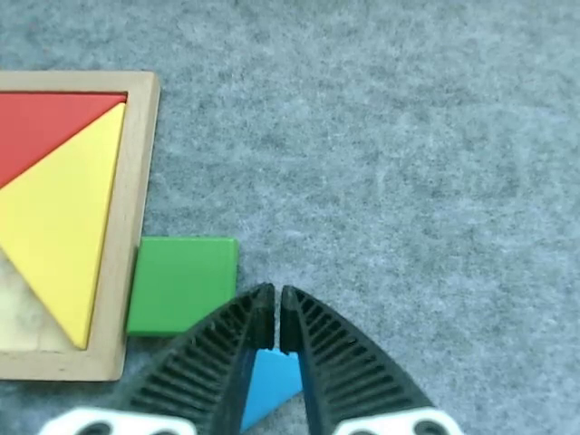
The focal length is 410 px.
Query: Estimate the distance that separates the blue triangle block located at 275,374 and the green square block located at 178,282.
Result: 4.7 centimeters
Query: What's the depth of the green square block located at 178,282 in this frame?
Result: 14.5 centimeters
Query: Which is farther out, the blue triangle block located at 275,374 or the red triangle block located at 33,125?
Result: the red triangle block
